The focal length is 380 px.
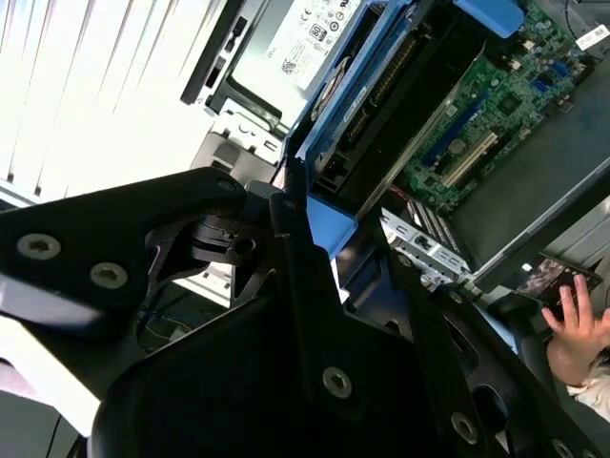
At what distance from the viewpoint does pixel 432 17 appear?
0.124m

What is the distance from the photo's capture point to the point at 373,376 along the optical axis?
0.076 meters

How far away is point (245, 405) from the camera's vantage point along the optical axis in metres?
0.061

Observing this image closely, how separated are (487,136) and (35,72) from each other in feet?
1.858

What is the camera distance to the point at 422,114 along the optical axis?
0.445 feet

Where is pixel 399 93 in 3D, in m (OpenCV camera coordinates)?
(0.034, -0.048, 0.134)

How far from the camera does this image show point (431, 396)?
0.073 metres

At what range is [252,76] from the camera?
31.0 centimetres

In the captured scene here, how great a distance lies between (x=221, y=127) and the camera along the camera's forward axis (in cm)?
49.5

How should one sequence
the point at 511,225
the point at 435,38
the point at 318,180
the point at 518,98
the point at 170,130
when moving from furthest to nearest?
the point at 170,130 > the point at 518,98 > the point at 511,225 > the point at 318,180 > the point at 435,38

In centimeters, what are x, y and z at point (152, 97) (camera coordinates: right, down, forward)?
(-19.2, -16.5, 47.7)

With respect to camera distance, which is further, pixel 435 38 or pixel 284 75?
pixel 284 75

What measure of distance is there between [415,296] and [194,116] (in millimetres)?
451

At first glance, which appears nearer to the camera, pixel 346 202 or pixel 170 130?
pixel 346 202

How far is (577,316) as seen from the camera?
1.925 feet

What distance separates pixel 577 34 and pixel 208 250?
47.4 cm

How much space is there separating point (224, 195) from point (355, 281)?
0.056m

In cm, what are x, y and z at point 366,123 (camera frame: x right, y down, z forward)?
(2.3, -3.8, 14.0)

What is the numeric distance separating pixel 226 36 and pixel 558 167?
0.344 metres

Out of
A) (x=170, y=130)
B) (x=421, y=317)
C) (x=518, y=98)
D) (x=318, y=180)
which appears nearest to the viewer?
(x=421, y=317)

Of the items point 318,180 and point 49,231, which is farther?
point 318,180

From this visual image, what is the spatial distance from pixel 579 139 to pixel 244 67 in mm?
340

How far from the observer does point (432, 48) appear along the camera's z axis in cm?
12.7
